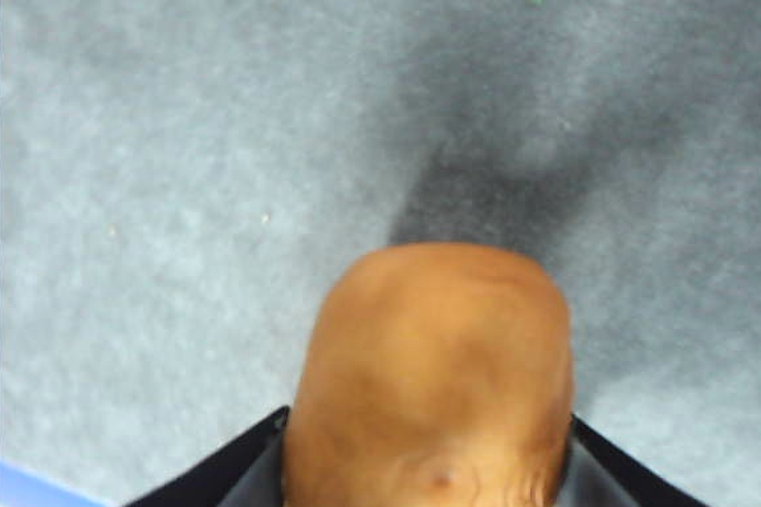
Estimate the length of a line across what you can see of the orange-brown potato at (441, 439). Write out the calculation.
Physical size ≈ 5.0 cm
Endpoints: (292, 412), (562, 462)
Size in the image = √((562 - 292)² + (462 - 412)²) = 275 px
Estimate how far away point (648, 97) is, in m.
0.121
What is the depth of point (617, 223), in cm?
13.2
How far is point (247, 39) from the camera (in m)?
0.129
